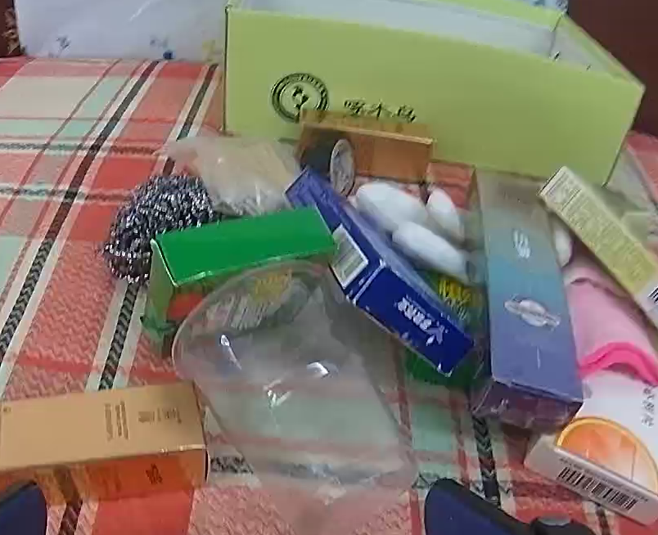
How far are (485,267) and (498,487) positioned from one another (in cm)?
8.9

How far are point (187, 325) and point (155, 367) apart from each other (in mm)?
54

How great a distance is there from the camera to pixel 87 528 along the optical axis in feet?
0.580

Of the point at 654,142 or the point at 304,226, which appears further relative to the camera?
the point at 654,142

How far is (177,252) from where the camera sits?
191 millimetres

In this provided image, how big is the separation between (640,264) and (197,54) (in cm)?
39.7

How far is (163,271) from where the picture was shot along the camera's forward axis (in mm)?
191

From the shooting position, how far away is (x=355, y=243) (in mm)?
216

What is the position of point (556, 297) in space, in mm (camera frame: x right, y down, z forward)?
(97, 10, 244)

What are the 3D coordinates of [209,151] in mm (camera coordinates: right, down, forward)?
(-63, -63, 317)

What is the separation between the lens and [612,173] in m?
0.451

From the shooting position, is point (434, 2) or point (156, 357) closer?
point (156, 357)

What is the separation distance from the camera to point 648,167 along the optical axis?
0.473 meters

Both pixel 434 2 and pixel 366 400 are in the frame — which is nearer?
pixel 366 400

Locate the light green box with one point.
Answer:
[430, 66]

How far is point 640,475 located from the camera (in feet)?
0.691

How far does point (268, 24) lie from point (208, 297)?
210 millimetres

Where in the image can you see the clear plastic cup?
(291, 389)

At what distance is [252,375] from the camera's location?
186mm
